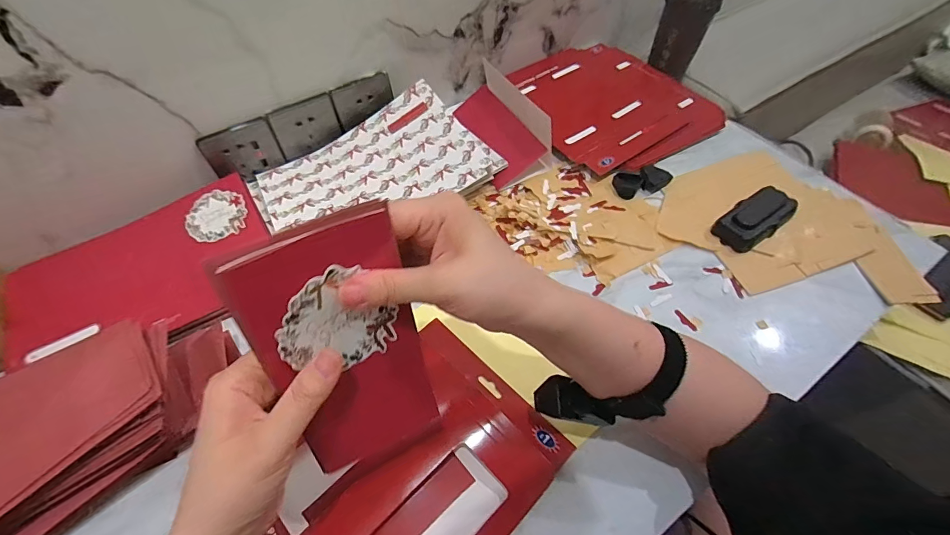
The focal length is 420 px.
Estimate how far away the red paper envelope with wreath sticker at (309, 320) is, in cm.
25.9
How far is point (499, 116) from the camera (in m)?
0.557
